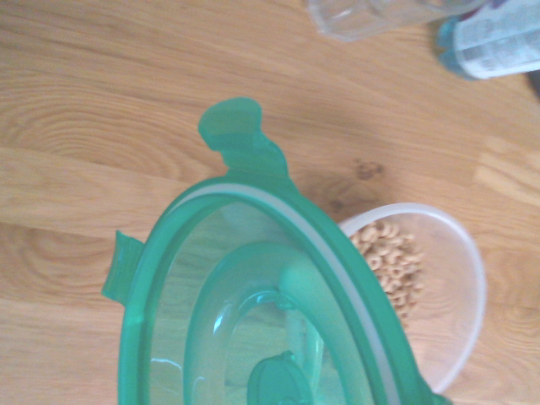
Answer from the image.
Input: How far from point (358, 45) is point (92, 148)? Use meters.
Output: roughly 0.217 meters
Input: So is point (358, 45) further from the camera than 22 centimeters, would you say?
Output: yes
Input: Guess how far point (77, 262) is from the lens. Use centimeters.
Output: roughly 35.1 centimeters
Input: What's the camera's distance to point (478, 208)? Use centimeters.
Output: roughly 47.8 centimeters
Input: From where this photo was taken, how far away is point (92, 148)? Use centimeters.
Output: roughly 34.4 centimeters
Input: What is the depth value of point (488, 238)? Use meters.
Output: roughly 0.488 meters
